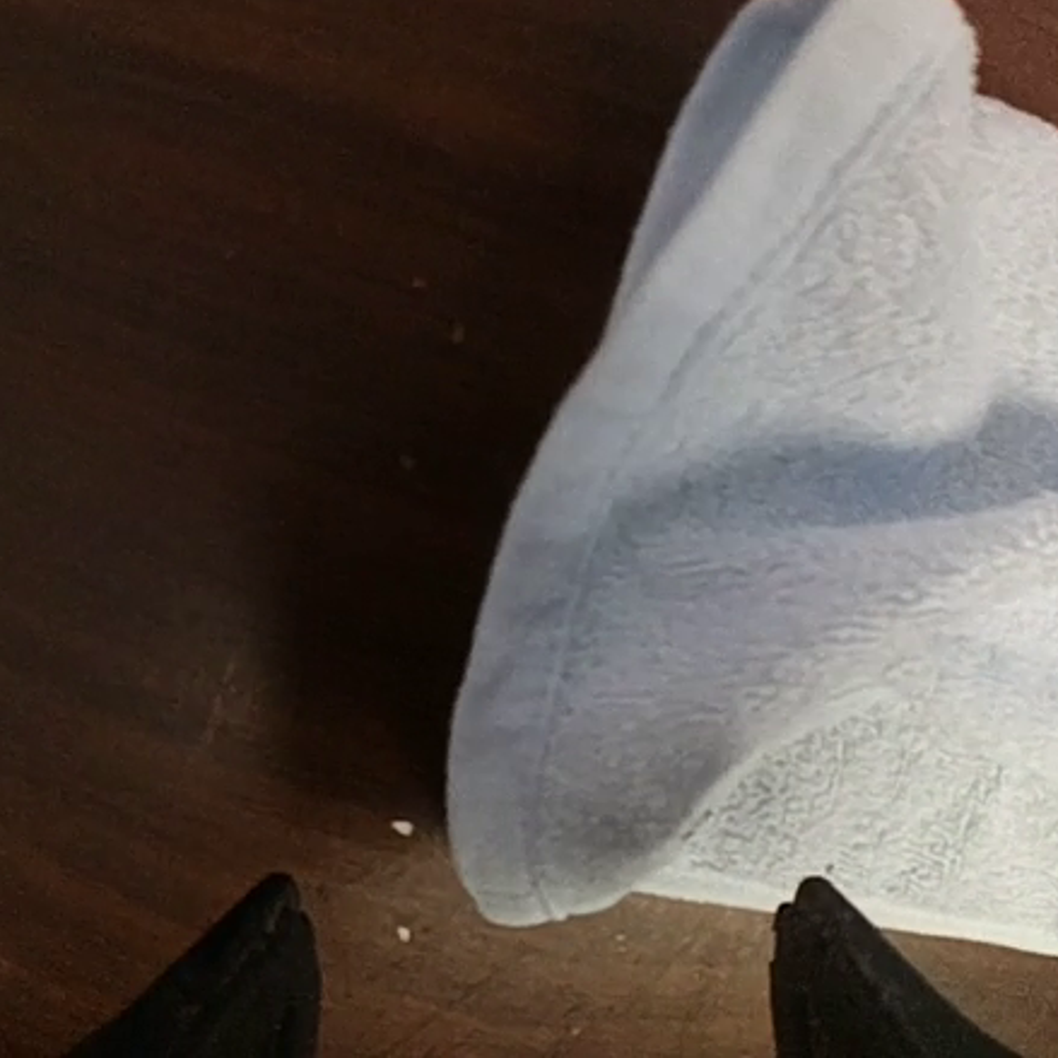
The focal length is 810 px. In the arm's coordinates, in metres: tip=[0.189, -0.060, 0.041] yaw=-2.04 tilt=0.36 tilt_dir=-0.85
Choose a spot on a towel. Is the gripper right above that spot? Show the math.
Towel: pixel (888, 582)
Where the gripper would land: (525, 848)
Error right in the image ~ 0.053 m
Error up in the image ~ 0.041 m
Image right, in the arm's axes = (cos(yaw), sin(yaw)) = (cos(-2.04), sin(-2.04)) = (-0.452, -0.892)
Image up, in the arm's axes = (-sin(yaw), cos(yaw)) = (0.892, -0.452)
Move = error right * image right + error up * image up = 0.053 * (-0.452, -0.892) + 0.041 * (0.892, -0.452) = (0.013, -0.066) m
Target = tip + move = (0.189, -0.060) + (0.013, -0.066) = (0.202, -0.126) m
Length of the move = sqrt(0.013**2 + (-0.066)**2) = 0.067 m
Lined up (within 0.02 m)? 0.067 >= 0.02, so no
